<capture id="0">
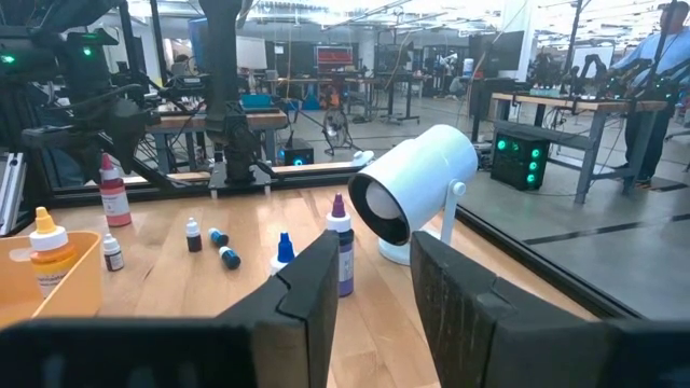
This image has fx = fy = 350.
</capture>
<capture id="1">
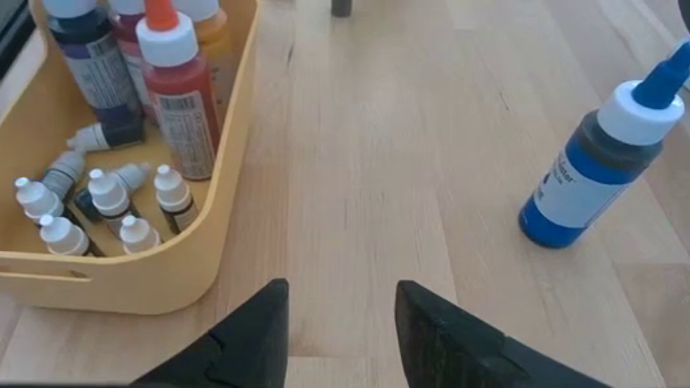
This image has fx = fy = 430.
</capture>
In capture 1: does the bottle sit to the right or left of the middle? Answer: Right.
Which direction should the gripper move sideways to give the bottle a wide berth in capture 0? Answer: Right.
